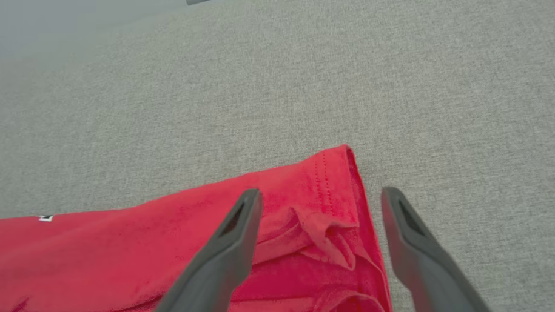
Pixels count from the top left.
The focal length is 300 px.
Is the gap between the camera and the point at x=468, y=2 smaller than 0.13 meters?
no

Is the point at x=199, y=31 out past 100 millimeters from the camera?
yes

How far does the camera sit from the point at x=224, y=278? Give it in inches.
2.9

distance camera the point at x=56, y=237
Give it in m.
0.210

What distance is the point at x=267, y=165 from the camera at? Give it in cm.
20.6

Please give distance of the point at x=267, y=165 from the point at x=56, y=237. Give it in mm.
150

